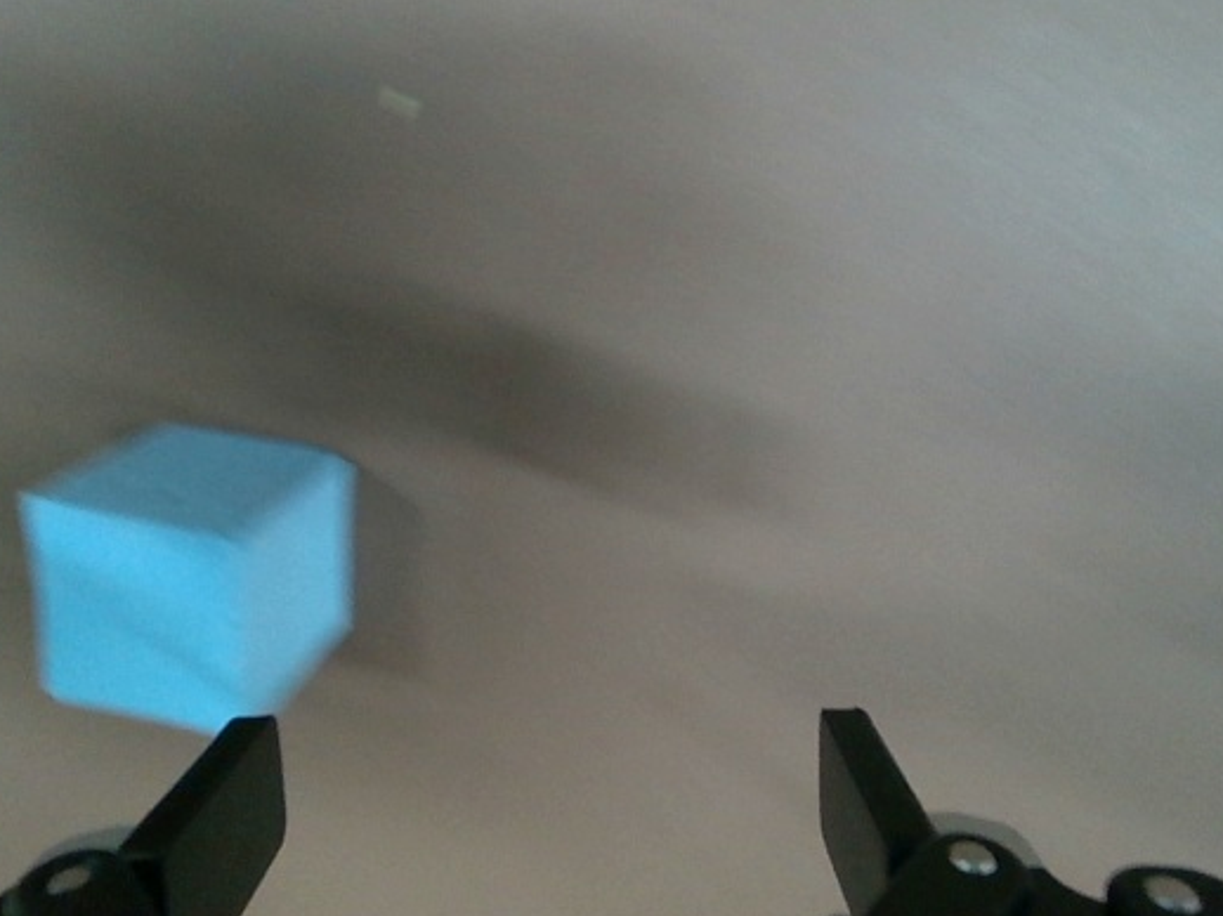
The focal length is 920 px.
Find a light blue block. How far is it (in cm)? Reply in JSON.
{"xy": [194, 548], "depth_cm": 21.9}
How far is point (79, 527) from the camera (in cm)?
22.1
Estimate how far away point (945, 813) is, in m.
0.290
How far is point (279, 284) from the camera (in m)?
0.278
